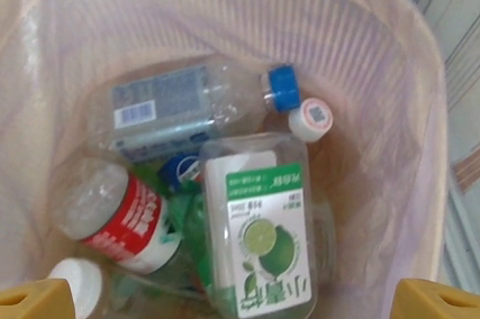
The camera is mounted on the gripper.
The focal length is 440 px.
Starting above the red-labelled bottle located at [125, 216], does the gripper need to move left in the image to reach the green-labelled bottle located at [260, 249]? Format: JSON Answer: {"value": "no"}
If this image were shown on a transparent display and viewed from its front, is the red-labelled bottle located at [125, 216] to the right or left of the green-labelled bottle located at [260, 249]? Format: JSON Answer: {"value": "left"}
